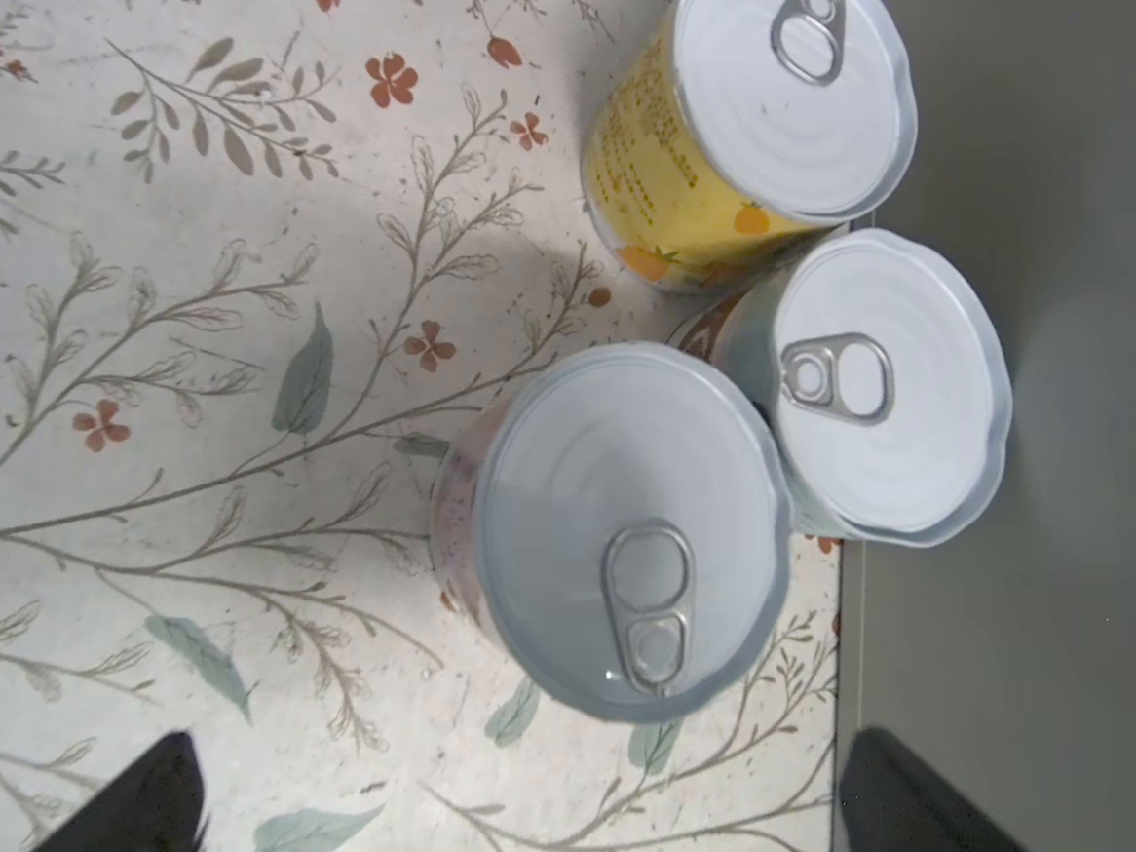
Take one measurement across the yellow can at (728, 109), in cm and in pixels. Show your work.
Real size ≈ 7.2 cm
Edges: (641, 53), (876, 206)
Apparent size = √((876 - 641)² + (206 - 53)²) = 280 px
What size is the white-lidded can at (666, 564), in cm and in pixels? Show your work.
Real size ≈ 7.6 cm
Edges: (498, 403), (759, 653)
Apparent size = √((759 - 498)² + (653 - 403)²) = 361 px
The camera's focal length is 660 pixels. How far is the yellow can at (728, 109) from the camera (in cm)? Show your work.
Distance from the camera = focal length × real size / apparent size = 660 × 7.2 / 280 = 17.0 cm
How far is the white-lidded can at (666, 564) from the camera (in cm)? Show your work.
Distance from the camera = focal length × real size / apparent size = 660 × 7.6 / 361 = 13.9 cm
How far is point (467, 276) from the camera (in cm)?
20.2
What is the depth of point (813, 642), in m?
0.216
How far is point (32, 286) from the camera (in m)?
0.169
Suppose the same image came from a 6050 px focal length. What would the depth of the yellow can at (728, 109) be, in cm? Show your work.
Distance from the camera = focal length × real size / apparent size = 6050 × 7.2 / 280 = 155.6 cm
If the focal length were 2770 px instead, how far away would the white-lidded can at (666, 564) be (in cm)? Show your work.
Distance from the camera = focal length × real size / apparent size = 2770 × 7.6 / 361 = 58.3 cm
